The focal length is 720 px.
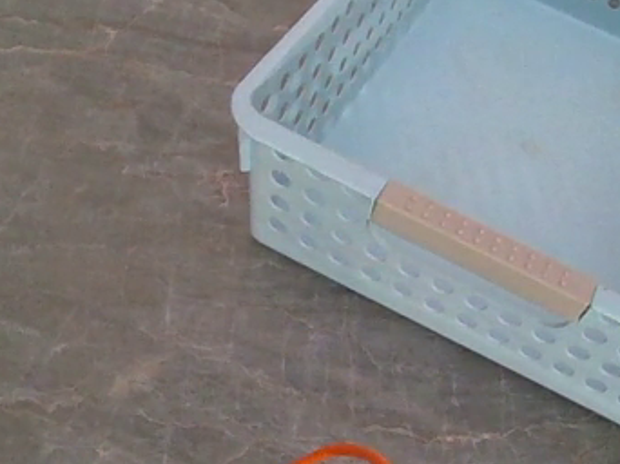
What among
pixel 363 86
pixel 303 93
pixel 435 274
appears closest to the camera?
pixel 435 274

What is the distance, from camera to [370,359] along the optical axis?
11.75 inches

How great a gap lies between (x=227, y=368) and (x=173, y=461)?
4.2 cm

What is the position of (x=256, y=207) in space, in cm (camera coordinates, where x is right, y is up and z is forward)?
(-2.1, 1.0, 30.3)

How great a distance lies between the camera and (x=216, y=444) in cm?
27.0

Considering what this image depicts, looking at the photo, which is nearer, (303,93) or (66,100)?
(303,93)

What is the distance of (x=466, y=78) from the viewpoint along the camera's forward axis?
1.341 ft

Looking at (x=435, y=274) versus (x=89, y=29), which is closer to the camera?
(x=435, y=274)

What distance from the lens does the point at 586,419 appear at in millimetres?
291

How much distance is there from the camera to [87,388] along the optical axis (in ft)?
0.913

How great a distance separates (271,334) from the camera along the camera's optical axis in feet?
0.987

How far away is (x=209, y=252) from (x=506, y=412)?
14.6 centimetres

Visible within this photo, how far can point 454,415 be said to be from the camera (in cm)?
28.6

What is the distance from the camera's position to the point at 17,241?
1.030 feet

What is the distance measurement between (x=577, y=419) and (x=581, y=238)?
0.323 ft

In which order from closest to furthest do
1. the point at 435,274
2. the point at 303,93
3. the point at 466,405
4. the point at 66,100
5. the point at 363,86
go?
the point at 435,274, the point at 466,405, the point at 303,93, the point at 66,100, the point at 363,86

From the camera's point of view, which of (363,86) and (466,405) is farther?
(363,86)

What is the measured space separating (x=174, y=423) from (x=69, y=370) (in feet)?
0.150

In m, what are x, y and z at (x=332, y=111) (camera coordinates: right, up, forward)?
(0.012, 0.060, 0.363)

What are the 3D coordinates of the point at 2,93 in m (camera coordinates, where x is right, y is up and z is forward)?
(-0.145, 0.065, 0.363)

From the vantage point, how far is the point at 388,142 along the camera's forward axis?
371 millimetres

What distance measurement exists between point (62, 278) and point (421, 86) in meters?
0.214

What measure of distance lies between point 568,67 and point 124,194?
0.888 ft
